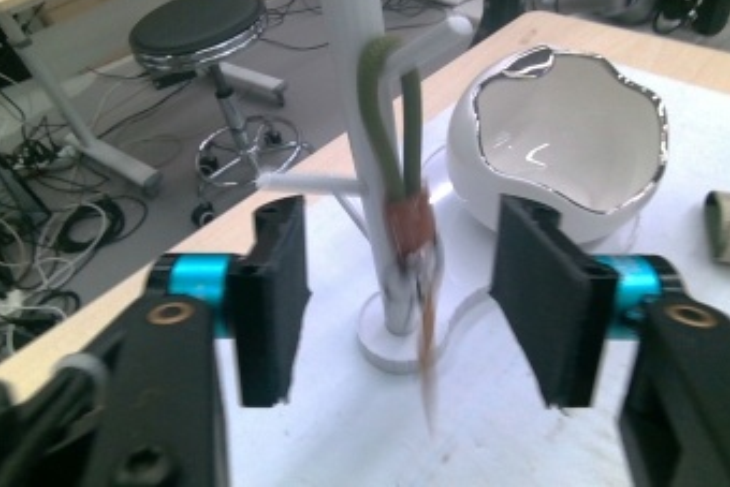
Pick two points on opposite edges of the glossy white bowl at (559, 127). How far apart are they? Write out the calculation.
Physical span ~ 13.2 cm
Opposite edges: (449, 127), (665, 160)
Apparent span = sqrt((665 - 449)**2 + (160 - 127)**2) = 219 px
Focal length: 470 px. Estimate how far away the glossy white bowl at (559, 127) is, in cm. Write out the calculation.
Depth = focal length * physical span / apparent span = 470 * 13.2 / 219 = 28.3 cm
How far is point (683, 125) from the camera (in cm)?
41.2
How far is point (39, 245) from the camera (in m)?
1.350
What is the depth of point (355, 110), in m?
0.178
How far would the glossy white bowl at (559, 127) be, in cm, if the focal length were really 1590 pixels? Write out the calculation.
Depth = focal length * physical span / apparent span = 1590 * 13.2 / 219 = 95.8 cm
